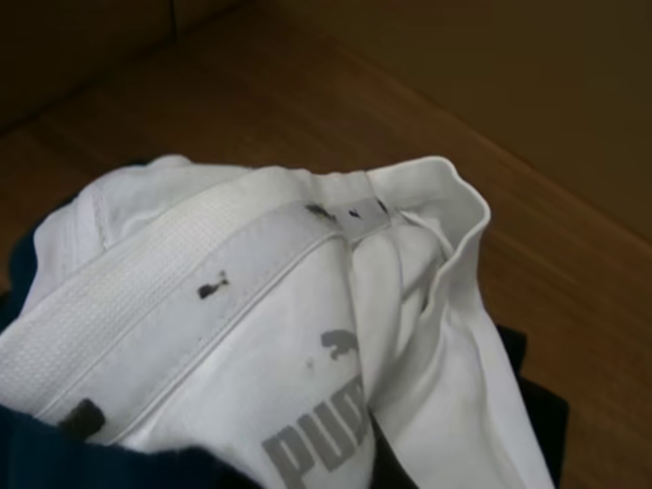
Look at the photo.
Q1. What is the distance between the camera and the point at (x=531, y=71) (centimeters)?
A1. 36.9 centimeters

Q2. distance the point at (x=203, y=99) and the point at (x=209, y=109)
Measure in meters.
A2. 0.013 meters

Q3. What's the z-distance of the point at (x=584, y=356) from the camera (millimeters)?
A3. 331 millimeters

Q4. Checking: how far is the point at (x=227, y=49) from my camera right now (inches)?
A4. 16.7 inches

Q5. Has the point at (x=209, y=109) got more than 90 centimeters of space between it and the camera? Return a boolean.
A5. false

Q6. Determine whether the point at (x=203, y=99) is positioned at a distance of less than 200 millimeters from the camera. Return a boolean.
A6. false

